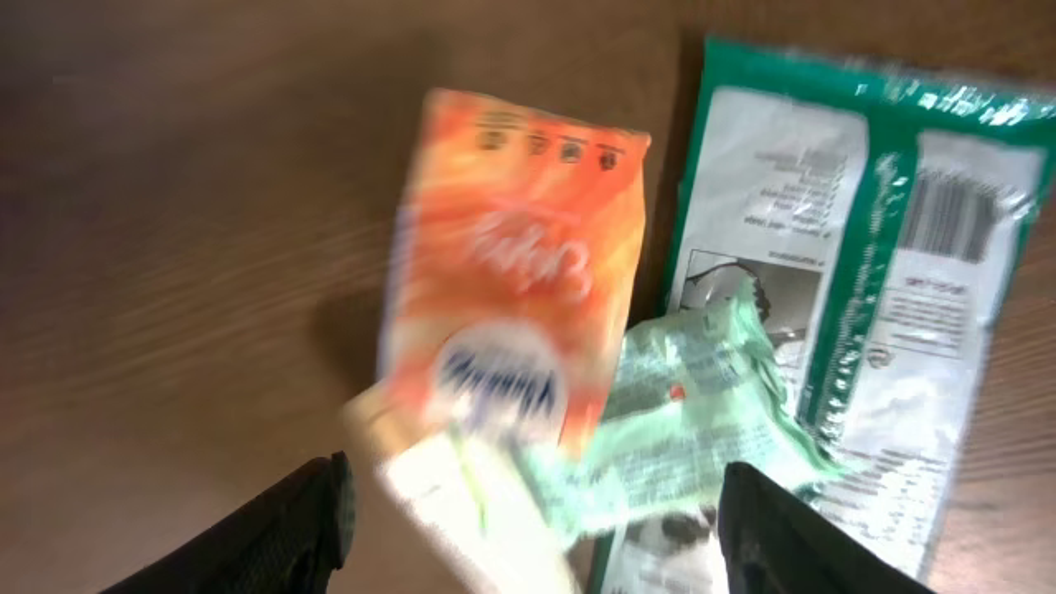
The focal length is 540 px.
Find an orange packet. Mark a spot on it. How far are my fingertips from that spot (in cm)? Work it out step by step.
Where the fingertips would meet: at (522, 491), depth ~ 9.5 cm
Orange packet: at (522, 213), depth ~ 11.9 cm
Forward = object depth - fingertip depth = 11.9 - 9.5 = 2.4 cm
Right of the fingertips ~ 0.0 cm
Down from the fingertips ~ -5.3 cm
Total distance = sqrt(forward**2 + right**2 + down**2) = sqrt(2.4**2 + 0.0**2 + (-5.3)**2) = 5.8 cm
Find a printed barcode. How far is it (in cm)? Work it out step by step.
Pixel: (951, 216)
Edges: (909, 207), (993, 225)
Apparent size = sqrt((993 - 909)**2 + (225 - 207)**2) = 86 px
Actual size ~ 3.4 cm
Depth = focal length * actual size / apparent size = 540 * 3.4 / 86 = 21.3 cm
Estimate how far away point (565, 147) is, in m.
0.12
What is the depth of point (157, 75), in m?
0.24
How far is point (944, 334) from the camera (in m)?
0.21
